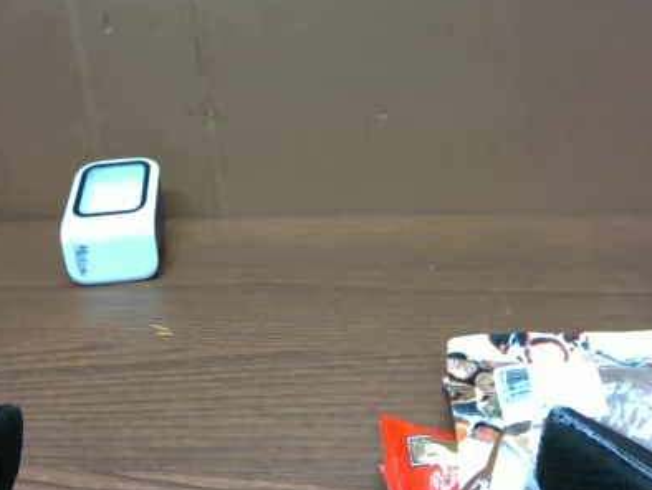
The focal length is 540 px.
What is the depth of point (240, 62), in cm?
58.0
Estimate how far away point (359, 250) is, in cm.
55.1
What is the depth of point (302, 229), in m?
0.612
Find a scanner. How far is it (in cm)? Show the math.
Location: (111, 220)
Edges: (61, 223), (159, 220)
Apparent size = sqrt((159 - 61)**2 + (223 - 220)**2) = 98 px
Physical size ~ 9.5 cm
Distance = focal length * physical size / apparent size = 540 * 9.5 / 98 = 52.3 cm
